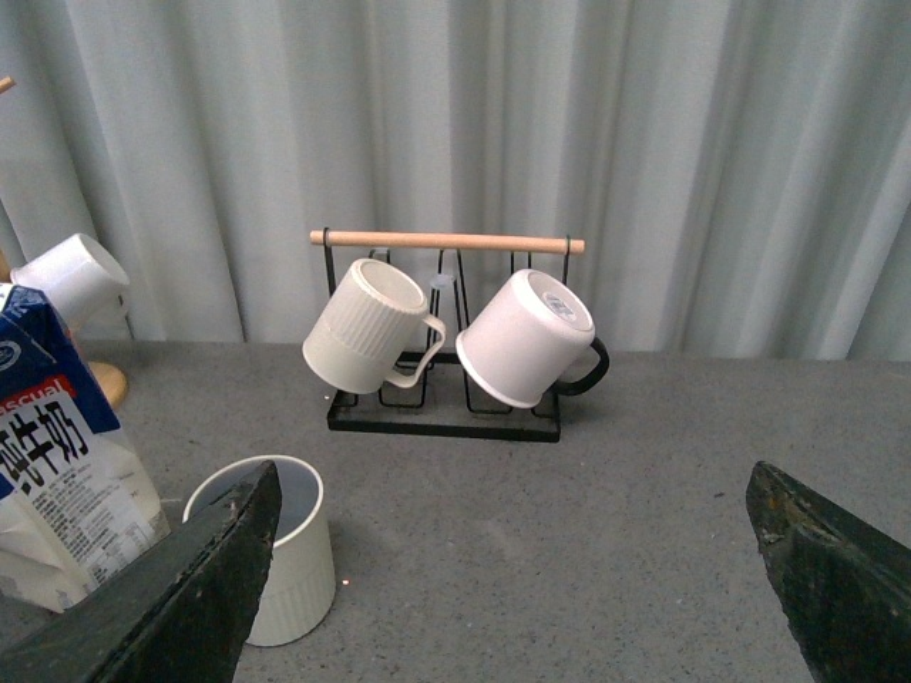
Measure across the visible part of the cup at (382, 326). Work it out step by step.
Real size ~ 11.6 cm
Edge pixels: (343, 390), (412, 279)
Apparent size = sqrt((412 - 343)**2 + (390 - 279)**2) = 131 px
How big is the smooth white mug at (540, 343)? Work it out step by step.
Real size ~ 11.3 cm
Edge pixels: (494, 396), (580, 300)
Apparent size = sqrt((580 - 494)**2 + (396 - 300)**2) = 129 px
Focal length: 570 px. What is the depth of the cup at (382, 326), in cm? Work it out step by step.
Distance = focal length * real size / apparent size = 570 * 11.6 / 131 = 50.5 cm
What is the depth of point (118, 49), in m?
0.518
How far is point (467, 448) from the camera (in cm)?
52.8
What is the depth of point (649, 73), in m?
0.563
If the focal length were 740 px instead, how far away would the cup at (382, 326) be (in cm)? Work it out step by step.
Distance = focal length * real size / apparent size = 740 * 11.6 / 131 = 65.5 cm
